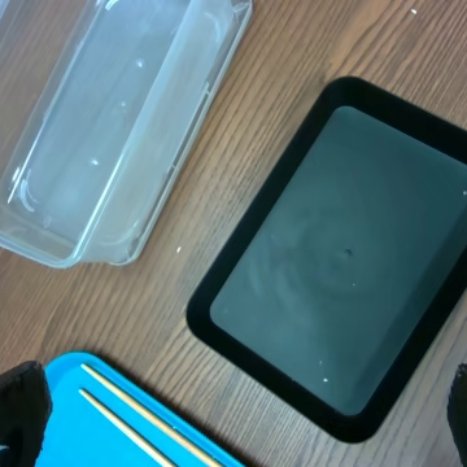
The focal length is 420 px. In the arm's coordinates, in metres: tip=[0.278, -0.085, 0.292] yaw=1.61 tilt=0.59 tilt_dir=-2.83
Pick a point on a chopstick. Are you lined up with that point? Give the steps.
Chopstick: at (186, 443)
Where the gripper would land: (306, 313)
Error right in the image ≈ -0.112 m
Error up in the image ≈ -0.120 m
Image right, in the arm's axes = (cos(yaw), sin(yaw)) = (cos(1.61), sin(1.61)) = (-0.039, 0.999)
Image up, in the arm's axes = (-sin(yaw), cos(yaw)) = (-0.999, -0.039)
Move = error right × image right + error up × image up = -0.112 × (-0.039, 0.999) + (-0.120) × (-0.999, -0.039) = (0.124, -0.107) m
Goal = tip + move = (0.278, -0.085) + (0.124, -0.107) = (0.402, -0.192) m
Distance to move = √(0.124² + (-0.107)²) = 0.164 m
Lined up (within 0.02 m)? 0.164 ≥ 0.02, so no
